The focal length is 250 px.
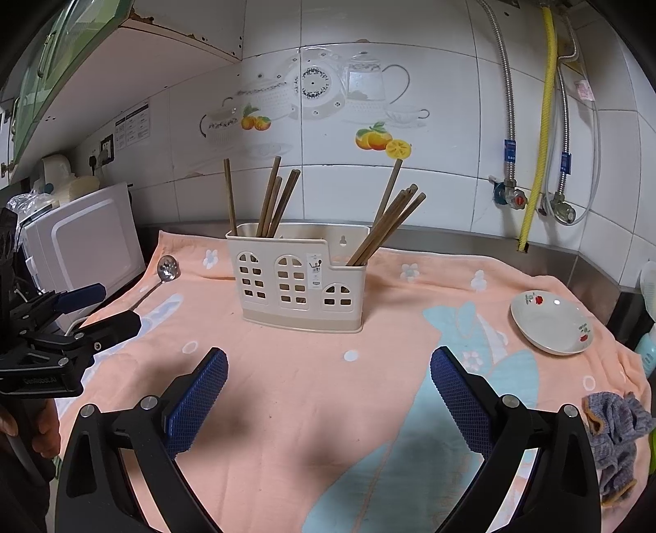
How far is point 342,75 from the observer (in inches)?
13.43

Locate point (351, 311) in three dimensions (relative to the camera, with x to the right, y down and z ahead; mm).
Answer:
(35, 45, 351)

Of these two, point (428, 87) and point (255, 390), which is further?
point (428, 87)

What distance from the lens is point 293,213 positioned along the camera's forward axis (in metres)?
0.488

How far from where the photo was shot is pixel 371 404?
0.256m

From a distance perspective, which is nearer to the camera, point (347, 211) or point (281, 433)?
point (281, 433)

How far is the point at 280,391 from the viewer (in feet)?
0.893

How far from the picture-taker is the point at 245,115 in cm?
40.3

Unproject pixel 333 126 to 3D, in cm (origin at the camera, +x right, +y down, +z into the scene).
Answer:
(1.2, -27.2, 39.3)

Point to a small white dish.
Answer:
(552, 324)

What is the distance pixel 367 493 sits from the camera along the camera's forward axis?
6.35 inches

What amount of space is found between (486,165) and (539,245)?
205mm

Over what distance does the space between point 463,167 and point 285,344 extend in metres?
0.426

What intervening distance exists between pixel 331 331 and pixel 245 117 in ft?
1.414

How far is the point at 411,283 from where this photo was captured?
18.33 inches

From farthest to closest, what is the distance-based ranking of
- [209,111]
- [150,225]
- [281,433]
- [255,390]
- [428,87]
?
1. [150,225]
2. [209,111]
3. [428,87]
4. [255,390]
5. [281,433]

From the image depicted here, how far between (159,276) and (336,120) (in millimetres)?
519

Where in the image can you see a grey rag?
[615, 435]

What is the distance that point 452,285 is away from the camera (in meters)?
0.448
